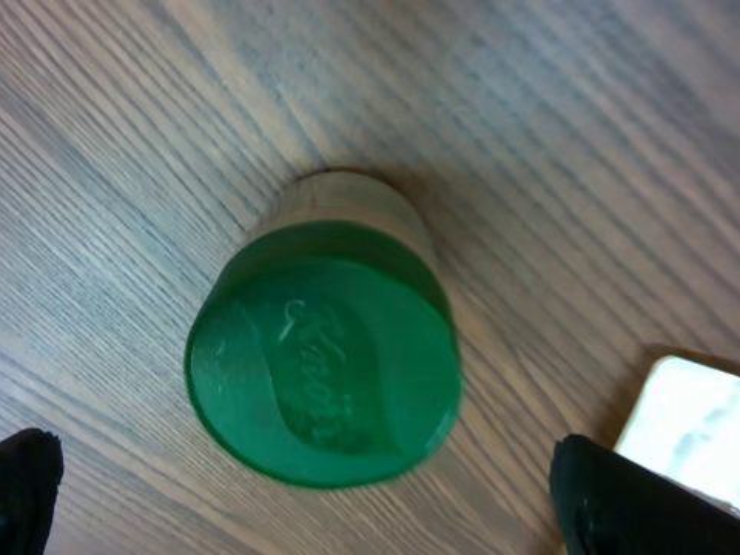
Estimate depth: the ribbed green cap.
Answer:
112 millimeters
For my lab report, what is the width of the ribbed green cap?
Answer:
61 millimeters
